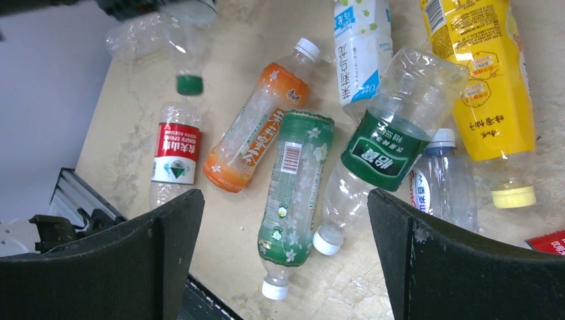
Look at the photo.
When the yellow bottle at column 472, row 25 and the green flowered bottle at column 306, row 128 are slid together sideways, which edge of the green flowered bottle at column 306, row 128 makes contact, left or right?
right
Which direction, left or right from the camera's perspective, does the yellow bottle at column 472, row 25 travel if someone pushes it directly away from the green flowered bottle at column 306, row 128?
right
